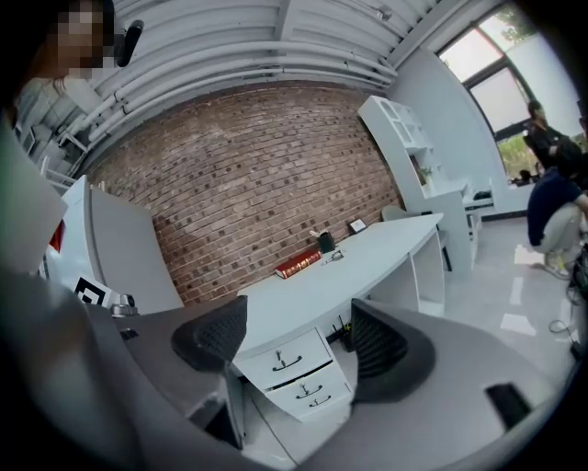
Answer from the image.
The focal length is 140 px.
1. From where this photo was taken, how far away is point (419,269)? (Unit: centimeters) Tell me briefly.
It's 74.2 cm away.
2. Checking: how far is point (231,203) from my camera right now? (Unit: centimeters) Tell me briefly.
Looks like 87.3 cm.
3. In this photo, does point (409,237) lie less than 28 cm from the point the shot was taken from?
no
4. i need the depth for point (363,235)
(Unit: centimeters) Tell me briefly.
Around 89.1 cm.
